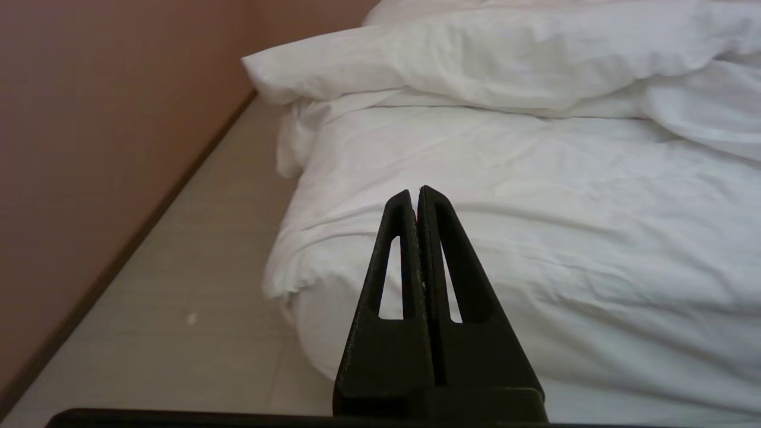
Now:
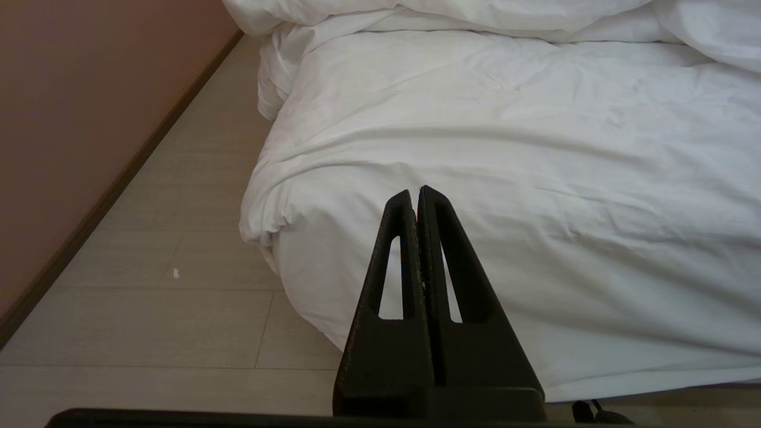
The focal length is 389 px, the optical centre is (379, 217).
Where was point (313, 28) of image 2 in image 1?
[329, 103]
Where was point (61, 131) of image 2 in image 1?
[95, 184]
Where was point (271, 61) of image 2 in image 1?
[291, 128]
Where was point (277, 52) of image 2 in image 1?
[296, 121]
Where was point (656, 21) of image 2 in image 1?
[632, 101]
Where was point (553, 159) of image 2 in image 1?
[539, 231]
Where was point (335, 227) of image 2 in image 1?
[349, 289]
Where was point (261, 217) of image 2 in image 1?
[284, 279]
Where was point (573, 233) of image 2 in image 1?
[558, 297]
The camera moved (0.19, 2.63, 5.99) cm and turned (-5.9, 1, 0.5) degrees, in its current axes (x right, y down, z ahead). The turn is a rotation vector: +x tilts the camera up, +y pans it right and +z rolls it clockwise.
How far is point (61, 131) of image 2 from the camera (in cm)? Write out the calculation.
Match in image 1: (95, 184)
Lens distortion: small
Without the rotation = (95, 184) rotated by (5.9, -1, -0.5) degrees = (80, 145)
Disparity in x = 80 - 61 = 19 px
Pixels from centre = 80 - 379 = -299 px
Depth = (focal length * move right - pixels from centre * move ahead) / disparity = (389 * 0.19 - (-299) * 5.99) / 19 = (73.91 - (-1791.01)) / 19 = 1864.92 / 19 = 98.2 cm
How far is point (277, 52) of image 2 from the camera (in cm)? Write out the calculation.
Match in image 1: (296, 121)
Lens distortion: small
Without the rotation = (296, 121) rotated by (5.9, -1, -0.5) degrees = (285, 78)
Disparity in y = 78 - 52 = 26 px
Pixels from centre = 78 - 217 = -139 px
Depth = (focal length * move down - pixels from centre * move ahead) / disparity = (389 * 2.63 - (-139) * 5.99) / 26 = (1023.07 - (-832.61)) / 26 = 1855.68 / 26 = 71.4 cm
